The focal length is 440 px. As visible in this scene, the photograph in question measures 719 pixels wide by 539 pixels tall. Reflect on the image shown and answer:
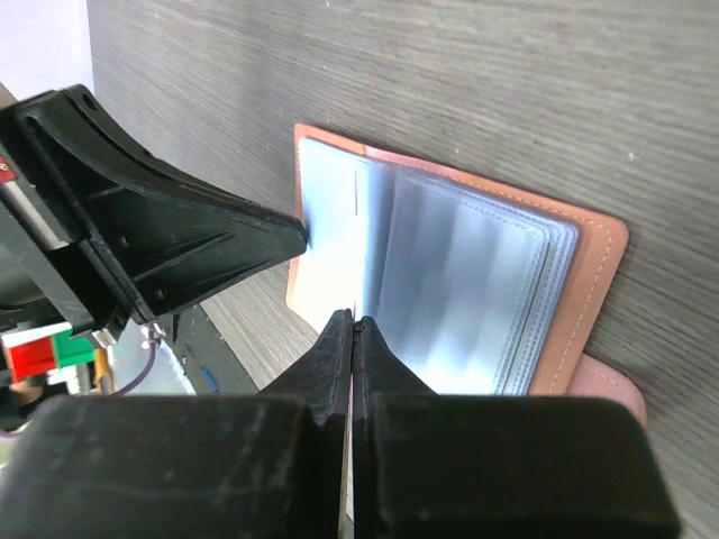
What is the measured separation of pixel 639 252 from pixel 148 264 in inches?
7.30

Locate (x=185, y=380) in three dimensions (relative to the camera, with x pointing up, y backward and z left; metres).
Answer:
(-0.116, -0.459, 0.184)

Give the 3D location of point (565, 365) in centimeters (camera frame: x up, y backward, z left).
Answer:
(-2.9, -13.3, -6.2)

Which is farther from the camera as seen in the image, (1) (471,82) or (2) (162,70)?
(2) (162,70)

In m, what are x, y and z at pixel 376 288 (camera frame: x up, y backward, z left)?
(-0.008, -0.188, -0.007)

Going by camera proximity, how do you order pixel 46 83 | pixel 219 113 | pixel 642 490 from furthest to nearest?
pixel 46 83
pixel 219 113
pixel 642 490

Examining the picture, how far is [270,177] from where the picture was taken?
0.26m

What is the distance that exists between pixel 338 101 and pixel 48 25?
0.58 meters

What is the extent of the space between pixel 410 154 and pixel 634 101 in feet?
0.26

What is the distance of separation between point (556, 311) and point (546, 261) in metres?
0.02

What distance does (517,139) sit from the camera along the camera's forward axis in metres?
0.13

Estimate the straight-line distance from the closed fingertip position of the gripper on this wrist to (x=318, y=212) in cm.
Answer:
7.9

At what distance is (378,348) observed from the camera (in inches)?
4.26

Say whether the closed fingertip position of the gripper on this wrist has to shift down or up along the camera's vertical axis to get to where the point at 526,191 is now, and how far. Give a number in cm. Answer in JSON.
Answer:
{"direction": "up", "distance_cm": 4.2}

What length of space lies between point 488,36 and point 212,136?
0.741ft

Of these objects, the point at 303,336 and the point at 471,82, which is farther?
the point at 303,336

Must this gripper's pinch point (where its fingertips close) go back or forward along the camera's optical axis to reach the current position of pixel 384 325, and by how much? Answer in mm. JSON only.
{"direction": "forward", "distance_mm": 40}

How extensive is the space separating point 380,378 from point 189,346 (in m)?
0.39

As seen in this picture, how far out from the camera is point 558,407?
3.4 cm

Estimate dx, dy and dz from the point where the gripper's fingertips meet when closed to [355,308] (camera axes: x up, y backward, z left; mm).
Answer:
(0, -52, 0)

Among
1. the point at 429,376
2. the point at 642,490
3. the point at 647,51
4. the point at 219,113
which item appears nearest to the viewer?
the point at 642,490

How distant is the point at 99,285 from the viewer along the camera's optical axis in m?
0.19

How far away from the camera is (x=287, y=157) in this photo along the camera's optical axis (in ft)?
0.78

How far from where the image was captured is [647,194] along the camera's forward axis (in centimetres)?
11.0

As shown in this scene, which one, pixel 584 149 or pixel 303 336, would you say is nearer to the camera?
pixel 584 149

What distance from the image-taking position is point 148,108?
41.0cm

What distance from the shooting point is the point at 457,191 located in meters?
0.15
